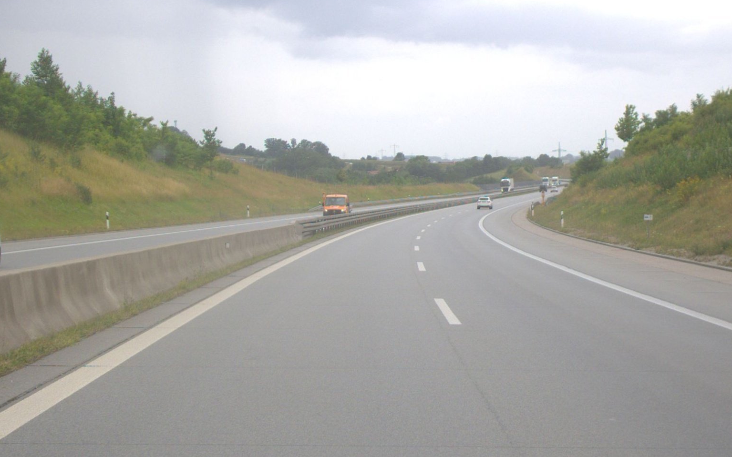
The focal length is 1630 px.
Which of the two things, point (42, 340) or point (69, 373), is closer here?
point (69, 373)

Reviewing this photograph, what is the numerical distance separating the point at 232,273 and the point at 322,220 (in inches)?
1457

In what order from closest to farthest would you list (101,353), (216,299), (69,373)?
(69,373) → (101,353) → (216,299)

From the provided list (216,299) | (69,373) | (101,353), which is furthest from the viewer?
(216,299)

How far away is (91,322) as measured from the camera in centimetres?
1960

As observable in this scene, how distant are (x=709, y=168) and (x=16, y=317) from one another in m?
65.7

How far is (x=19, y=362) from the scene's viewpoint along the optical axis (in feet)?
49.7

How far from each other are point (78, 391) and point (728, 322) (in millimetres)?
11486

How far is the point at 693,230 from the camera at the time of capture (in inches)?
2328

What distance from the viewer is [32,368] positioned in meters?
15.0

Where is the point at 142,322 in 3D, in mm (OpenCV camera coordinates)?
(-2864, 1204, 20992)

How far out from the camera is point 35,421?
11456 mm

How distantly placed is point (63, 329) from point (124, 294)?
468 cm

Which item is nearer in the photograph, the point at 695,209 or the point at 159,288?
the point at 159,288

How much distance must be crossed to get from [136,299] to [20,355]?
797 centimetres

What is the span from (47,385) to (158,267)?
13129 mm

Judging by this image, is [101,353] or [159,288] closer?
[101,353]

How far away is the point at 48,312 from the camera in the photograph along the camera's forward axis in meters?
18.1

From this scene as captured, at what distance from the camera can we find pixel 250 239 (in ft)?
141

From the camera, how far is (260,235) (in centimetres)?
4561

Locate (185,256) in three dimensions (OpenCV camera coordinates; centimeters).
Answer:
(-334, 51, 3026)

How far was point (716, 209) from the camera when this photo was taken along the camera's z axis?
64.4 m

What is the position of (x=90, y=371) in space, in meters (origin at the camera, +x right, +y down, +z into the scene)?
(-2.49, 1.29, 14.80)
